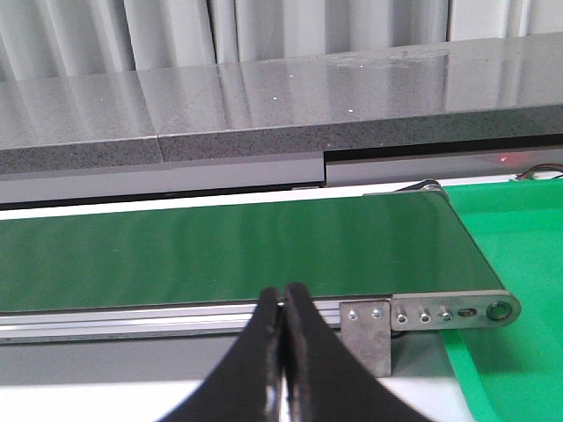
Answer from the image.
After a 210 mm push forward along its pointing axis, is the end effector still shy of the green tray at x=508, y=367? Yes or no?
No
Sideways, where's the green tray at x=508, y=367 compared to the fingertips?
6.3 in right
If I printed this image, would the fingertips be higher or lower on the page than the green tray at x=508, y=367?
Higher
